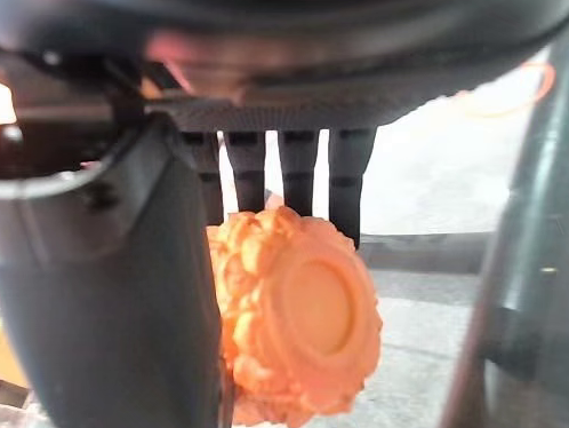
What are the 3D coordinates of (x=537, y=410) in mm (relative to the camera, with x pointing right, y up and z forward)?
(93, -72, 130)

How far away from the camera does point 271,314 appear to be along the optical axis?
106 millimetres

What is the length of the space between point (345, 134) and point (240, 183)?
0.144ft

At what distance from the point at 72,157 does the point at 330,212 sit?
10.7cm

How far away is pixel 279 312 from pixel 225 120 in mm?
62

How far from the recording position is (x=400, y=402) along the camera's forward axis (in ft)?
0.564

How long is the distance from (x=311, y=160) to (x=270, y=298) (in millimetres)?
52

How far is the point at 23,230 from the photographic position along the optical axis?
4.2cm

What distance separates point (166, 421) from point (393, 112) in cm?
7.3

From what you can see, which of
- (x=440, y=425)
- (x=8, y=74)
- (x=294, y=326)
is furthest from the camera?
(x=440, y=425)

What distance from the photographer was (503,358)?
0.149 meters

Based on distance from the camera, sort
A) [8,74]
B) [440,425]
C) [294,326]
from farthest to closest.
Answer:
1. [440,425]
2. [294,326]
3. [8,74]

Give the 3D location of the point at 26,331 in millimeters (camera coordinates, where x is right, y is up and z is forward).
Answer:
(-38, -17, 47)

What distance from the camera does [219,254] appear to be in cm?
11.9

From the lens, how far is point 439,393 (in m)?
0.160

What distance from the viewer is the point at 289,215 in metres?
0.125

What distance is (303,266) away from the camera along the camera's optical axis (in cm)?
11.8

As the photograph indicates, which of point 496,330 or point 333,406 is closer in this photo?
point 333,406

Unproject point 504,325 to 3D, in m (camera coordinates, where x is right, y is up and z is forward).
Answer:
(0.096, -0.049, 0.156)

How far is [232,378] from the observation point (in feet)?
0.333

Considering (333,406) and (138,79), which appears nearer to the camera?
(138,79)

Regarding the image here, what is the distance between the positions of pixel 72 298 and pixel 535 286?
0.585 feet
